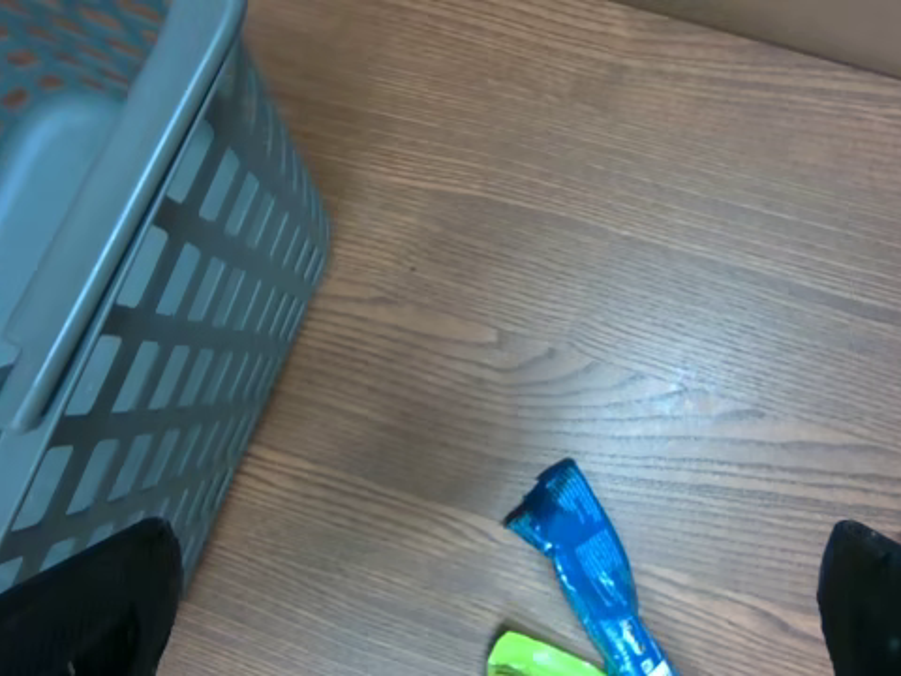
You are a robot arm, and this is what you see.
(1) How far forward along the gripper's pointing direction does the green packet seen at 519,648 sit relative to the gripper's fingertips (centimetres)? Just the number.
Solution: 19.0
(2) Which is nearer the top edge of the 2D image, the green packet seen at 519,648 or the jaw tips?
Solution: the jaw tips
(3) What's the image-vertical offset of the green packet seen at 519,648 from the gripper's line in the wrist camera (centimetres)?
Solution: 27.6 down
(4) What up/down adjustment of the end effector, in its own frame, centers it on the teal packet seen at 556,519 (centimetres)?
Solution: 19.6 down
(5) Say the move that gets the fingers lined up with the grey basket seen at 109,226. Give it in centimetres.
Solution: 9.4 to the left, 3.1 up
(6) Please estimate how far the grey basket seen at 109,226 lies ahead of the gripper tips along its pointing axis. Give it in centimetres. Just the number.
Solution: 7.6
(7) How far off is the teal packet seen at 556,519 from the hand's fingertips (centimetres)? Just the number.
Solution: 29.9
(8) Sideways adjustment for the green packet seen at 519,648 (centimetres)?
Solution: 1.8 to the right
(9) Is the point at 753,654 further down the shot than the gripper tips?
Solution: yes
